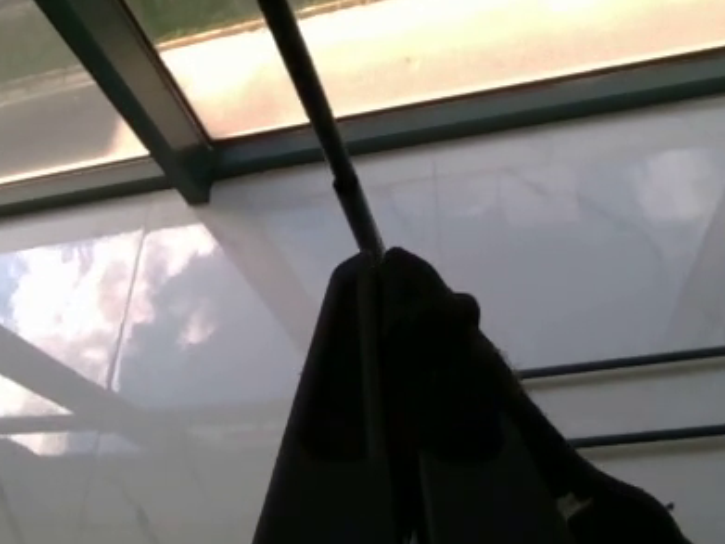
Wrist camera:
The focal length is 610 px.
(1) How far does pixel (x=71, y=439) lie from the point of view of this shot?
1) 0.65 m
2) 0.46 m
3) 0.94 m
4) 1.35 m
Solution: 4) 1.35 m
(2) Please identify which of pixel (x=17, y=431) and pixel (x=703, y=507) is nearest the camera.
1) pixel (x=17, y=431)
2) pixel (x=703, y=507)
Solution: 2) pixel (x=703, y=507)
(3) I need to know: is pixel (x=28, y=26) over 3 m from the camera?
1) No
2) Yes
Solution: 1) No
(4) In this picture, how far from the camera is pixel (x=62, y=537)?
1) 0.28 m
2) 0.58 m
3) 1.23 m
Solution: 3) 1.23 m
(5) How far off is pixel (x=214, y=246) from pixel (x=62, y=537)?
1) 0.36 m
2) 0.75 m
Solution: 2) 0.75 m
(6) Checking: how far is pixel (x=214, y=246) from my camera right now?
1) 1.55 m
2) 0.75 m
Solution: 1) 1.55 m
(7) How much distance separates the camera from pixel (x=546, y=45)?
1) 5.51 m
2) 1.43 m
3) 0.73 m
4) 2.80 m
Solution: 2) 1.43 m
